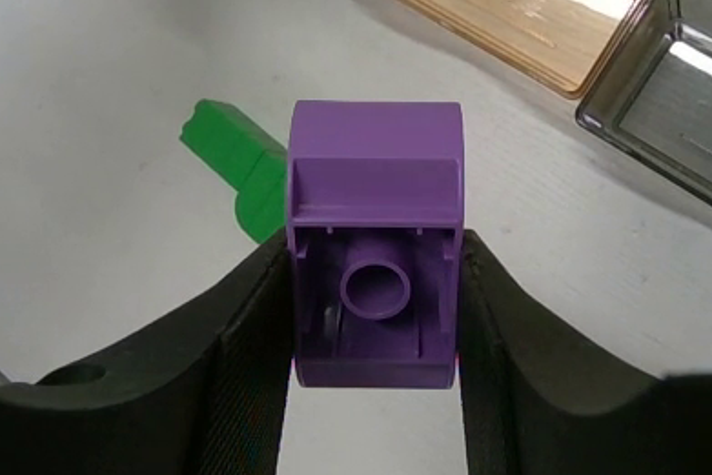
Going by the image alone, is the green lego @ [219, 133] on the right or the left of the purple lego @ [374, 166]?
left
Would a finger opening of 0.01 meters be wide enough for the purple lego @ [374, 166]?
no
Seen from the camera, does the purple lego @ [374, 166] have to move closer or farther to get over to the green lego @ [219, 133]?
farther
